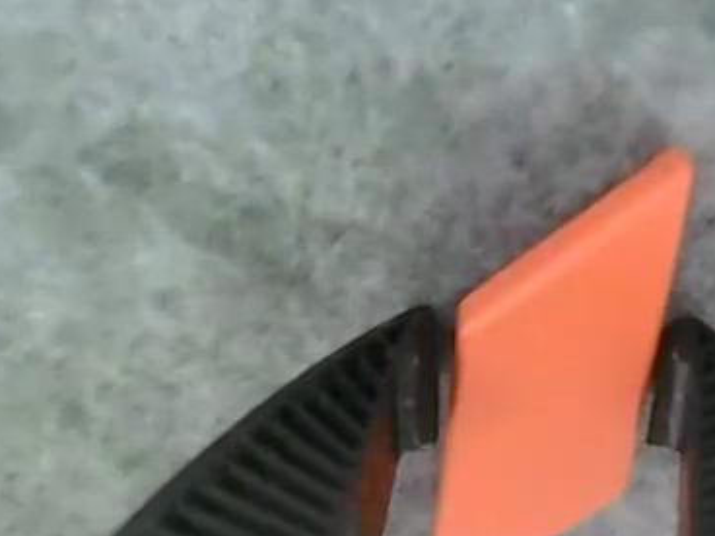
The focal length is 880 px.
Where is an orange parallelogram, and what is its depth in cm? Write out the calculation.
Pixel: (556, 336)
Endpoints: (456, 356), (643, 397)
Size in pixels = √((643 - 456)² + (397 - 356)²) = 191 px
Actual size ≈ 2.7 cm
Depth = focal length × actual size / size in pixels = 880 × 2.7 / 191 = 12.4 cm
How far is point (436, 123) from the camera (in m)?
0.123
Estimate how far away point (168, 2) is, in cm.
11.5
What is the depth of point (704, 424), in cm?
10.3
